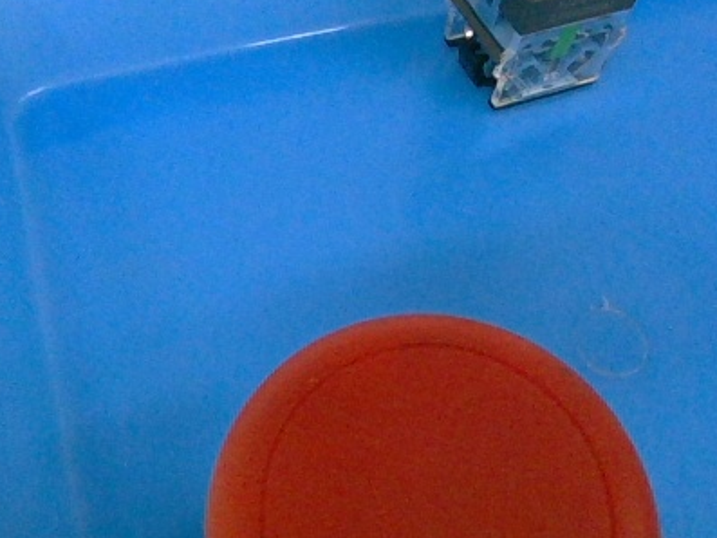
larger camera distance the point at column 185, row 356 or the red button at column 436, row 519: the point at column 185, row 356
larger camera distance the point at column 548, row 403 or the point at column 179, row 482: the point at column 179, row 482
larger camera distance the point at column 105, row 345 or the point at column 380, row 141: the point at column 380, row 141
